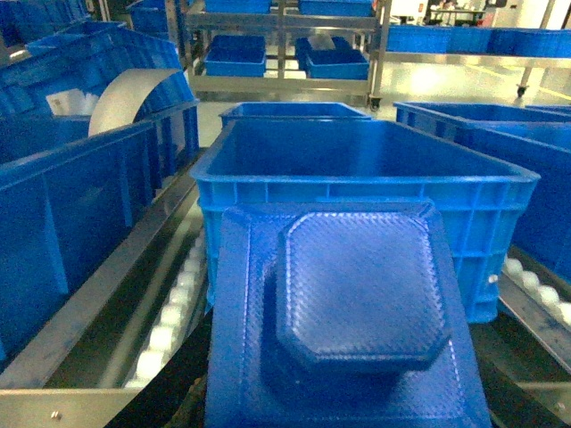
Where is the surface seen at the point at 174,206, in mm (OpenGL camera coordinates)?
(-216, 31, -657)

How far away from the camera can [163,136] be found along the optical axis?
30.81 inches

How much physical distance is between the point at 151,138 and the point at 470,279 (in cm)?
58.1

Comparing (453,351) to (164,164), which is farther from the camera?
(164,164)

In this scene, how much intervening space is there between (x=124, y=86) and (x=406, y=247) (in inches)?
27.31

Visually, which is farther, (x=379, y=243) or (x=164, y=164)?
(x=164, y=164)

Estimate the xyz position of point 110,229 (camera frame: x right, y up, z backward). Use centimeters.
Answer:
(-26.2, -0.9, -51.7)

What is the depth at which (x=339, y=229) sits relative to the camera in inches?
2.44

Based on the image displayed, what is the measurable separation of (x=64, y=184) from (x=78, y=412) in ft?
0.767

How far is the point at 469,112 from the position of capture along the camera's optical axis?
111.8cm

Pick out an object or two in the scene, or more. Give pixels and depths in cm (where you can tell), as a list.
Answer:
- crate (357, 192)
- curved white sheet (126, 94): 61.9 cm

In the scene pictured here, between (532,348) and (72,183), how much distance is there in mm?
512

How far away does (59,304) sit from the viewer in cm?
39.9

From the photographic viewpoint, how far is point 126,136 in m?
0.541

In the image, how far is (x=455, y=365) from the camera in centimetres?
6.3

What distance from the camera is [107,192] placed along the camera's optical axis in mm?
502

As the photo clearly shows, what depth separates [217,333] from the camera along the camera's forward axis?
0.061m

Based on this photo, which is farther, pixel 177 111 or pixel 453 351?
pixel 177 111
